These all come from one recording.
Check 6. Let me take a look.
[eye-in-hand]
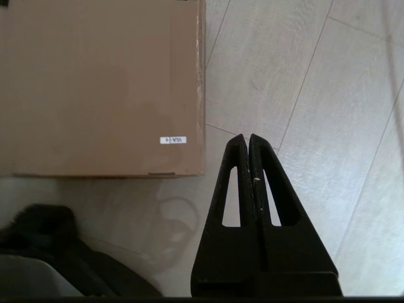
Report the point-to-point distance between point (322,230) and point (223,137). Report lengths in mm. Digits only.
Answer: 278
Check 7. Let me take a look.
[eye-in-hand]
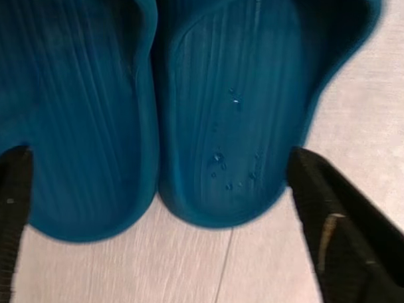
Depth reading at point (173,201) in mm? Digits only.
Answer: 263
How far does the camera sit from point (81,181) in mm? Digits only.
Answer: 235
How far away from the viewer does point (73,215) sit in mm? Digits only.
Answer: 243
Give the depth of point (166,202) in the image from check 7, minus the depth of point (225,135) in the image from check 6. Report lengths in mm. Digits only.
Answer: -276
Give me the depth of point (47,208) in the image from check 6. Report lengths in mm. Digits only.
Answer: 539
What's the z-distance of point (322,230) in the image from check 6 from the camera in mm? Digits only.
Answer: 529
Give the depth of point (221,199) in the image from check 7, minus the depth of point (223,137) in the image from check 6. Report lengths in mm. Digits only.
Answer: -278
